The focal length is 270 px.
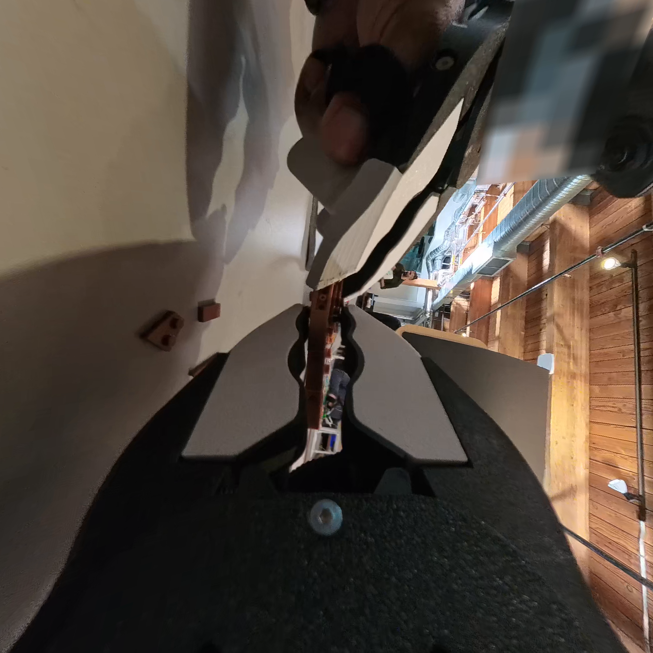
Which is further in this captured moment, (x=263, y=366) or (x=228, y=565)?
(x=263, y=366)

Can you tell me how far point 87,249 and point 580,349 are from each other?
4215 mm

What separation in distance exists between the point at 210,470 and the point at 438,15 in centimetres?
17.3

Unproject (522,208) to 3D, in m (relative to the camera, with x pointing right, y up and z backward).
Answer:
(2.404, 1.442, -3.353)

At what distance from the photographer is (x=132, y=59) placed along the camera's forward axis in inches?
3.29

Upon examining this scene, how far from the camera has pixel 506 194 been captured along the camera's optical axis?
4908mm

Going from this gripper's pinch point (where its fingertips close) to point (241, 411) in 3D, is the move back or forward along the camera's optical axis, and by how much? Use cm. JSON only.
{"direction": "back", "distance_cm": 7.1}

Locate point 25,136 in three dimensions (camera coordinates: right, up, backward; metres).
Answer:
(-0.068, 0.043, -0.062)

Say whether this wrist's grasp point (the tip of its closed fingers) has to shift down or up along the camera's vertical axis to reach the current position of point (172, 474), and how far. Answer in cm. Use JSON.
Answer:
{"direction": "down", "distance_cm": 4.1}

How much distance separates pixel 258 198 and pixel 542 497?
0.20 m

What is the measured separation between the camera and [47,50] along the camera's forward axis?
64 millimetres

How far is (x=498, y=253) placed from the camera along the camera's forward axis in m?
3.96

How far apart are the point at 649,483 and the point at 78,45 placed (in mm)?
3739

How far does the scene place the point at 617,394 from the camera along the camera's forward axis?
267.2cm

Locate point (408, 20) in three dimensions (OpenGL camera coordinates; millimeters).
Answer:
(32, 119, -106)

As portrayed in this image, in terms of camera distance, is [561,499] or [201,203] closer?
[201,203]

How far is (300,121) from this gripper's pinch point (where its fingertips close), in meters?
0.11

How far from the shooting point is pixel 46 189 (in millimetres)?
68

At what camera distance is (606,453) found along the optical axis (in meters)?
2.68

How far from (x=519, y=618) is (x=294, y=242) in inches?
10.75

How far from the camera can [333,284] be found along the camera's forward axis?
0.13 meters

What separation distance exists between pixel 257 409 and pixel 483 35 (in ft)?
0.46

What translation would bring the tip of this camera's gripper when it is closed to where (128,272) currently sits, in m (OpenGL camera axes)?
(-0.068, 0.010, 0.050)

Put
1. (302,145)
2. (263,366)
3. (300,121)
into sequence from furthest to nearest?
(300,121) → (302,145) → (263,366)

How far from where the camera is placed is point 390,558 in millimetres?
45

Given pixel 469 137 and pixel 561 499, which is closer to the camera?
pixel 469 137

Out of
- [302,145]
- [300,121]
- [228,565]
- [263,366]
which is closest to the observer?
[228,565]
